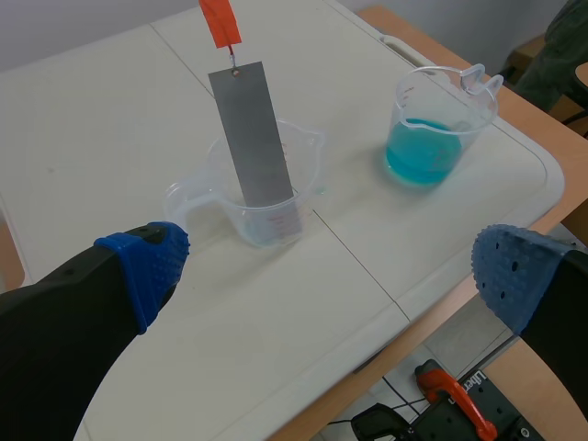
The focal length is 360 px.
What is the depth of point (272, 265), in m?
0.335
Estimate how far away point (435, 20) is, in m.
1.065
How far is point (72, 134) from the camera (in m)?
0.413
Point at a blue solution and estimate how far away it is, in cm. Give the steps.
Location: (421, 155)
Edge pixels: (386, 148), (455, 164)
Size in pixels = sqrt((455 - 386)**2 + (164 - 148)**2) = 71 px
True size ~ 7.1 cm
Depth = focal length * true size / size in pixels = 360 * 7.1 / 71 = 36.0 cm
